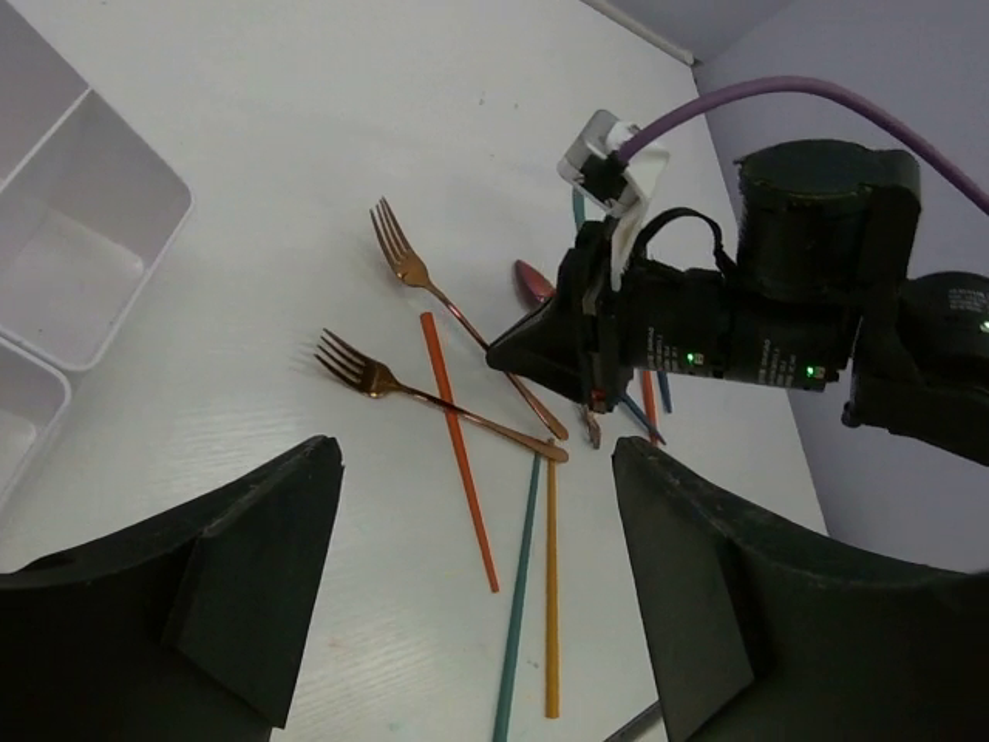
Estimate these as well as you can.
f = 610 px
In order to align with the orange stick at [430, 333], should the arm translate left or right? left
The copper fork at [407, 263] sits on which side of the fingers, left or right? left
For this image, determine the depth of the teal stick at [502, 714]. 36.8 cm
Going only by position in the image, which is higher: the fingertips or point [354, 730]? the fingertips
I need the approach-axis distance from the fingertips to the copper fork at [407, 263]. 23.3 cm
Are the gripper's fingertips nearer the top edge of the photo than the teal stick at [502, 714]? yes
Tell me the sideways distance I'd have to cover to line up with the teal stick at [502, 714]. 0.8 cm to the right
